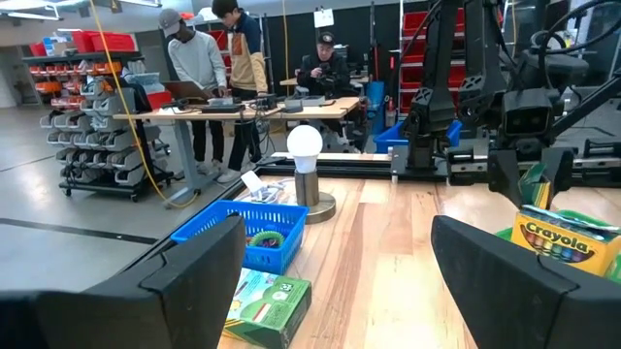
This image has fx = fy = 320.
<question>Horizontally, is the gripper to the left or right of the blue slotted plastic bin at 281,218 in the frame?</question>
<answer>right</answer>
<question>Across the image, toward the blue slotted plastic bin at 281,218, which way does the yellow crayon box at 578,242 need to go? Left or right?</question>
<answer>left</answer>
<question>Determine whether the gripper lies to the right or left of the small green-white box at 270,304 in image coordinates.</question>
<answer>right</answer>
